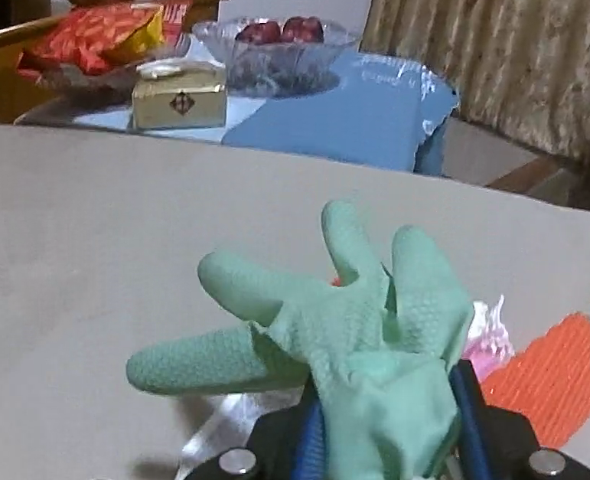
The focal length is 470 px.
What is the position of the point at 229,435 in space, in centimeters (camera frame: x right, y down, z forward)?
(-3.8, 10.2, 23.5)

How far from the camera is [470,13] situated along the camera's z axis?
1.990m

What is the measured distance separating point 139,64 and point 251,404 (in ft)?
1.552

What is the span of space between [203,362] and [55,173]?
429mm

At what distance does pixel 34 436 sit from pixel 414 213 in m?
0.360

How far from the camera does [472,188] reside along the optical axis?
1.559 feet

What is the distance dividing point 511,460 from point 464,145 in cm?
202.1

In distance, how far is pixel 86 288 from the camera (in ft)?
1.075

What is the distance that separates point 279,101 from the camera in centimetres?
67.5

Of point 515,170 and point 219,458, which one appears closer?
point 219,458

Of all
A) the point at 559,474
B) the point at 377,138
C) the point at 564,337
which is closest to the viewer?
the point at 559,474

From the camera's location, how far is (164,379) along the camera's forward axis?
0.140m

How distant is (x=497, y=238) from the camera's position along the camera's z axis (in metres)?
0.400

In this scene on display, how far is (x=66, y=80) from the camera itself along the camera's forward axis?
545 millimetres

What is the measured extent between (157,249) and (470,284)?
248 millimetres

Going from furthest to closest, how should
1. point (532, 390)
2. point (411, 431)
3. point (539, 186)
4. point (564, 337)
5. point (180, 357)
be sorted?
point (539, 186)
point (564, 337)
point (532, 390)
point (180, 357)
point (411, 431)

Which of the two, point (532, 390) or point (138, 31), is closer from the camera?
point (532, 390)

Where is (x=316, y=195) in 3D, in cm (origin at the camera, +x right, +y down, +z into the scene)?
(2.0, -4.2, 44.4)

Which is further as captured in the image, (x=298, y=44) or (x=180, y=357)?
(x=298, y=44)

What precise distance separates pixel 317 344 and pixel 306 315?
0.033 ft

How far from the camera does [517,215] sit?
43.6 centimetres

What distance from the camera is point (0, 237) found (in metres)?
0.375

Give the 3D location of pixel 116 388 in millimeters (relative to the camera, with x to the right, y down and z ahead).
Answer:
(-110, 85, 258)
